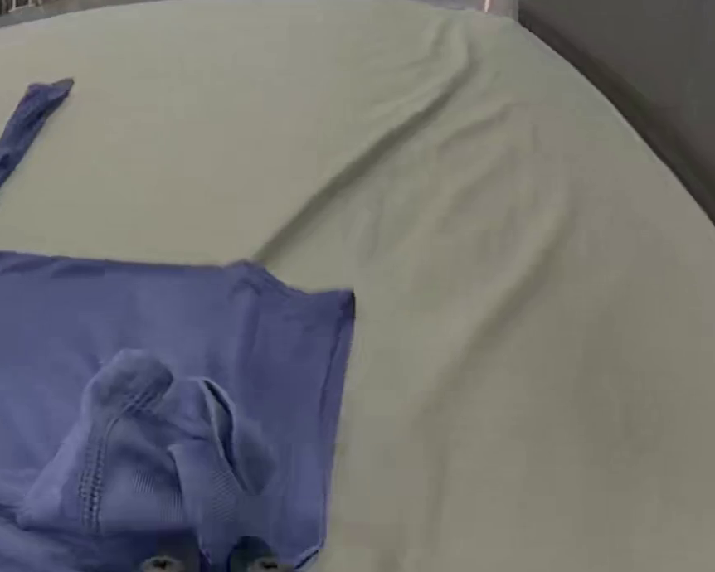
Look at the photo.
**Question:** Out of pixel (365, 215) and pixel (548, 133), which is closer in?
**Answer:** In the comparison between pixel (365, 215) and pixel (548, 133), the closer to the camera is pixel (365, 215).

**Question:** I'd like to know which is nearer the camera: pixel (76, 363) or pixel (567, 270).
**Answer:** Between pixel (76, 363) and pixel (567, 270), the one that comes first in depth is pixel (76, 363).

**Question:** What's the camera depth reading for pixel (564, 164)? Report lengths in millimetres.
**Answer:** Relative to the camera, pixel (564, 164) sits at a depth of 581 millimeters.

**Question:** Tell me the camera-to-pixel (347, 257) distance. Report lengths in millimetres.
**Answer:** In this image, the depth of pixel (347, 257) is roughly 404 millimeters.

